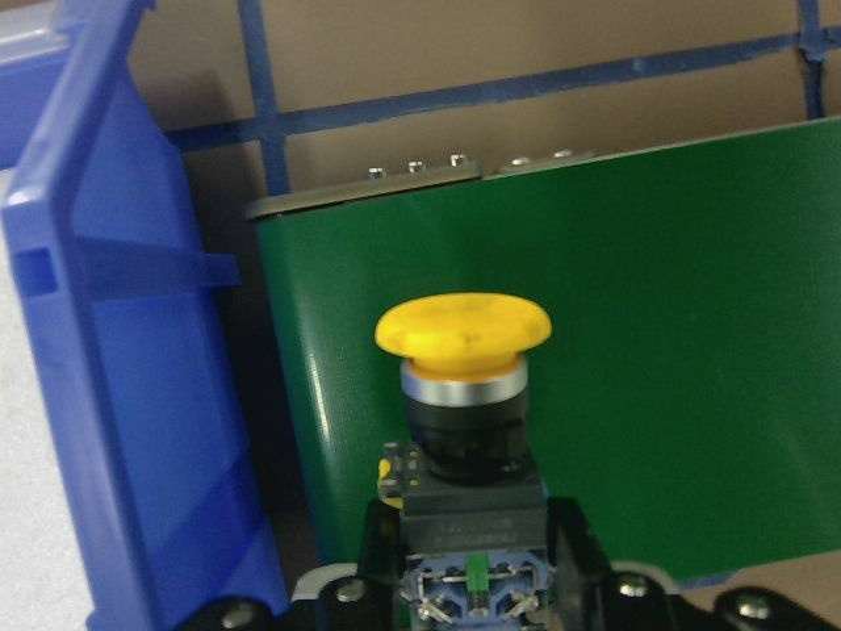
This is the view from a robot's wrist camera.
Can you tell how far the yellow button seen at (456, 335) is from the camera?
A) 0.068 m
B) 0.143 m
B
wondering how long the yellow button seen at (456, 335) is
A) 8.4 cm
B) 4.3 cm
B
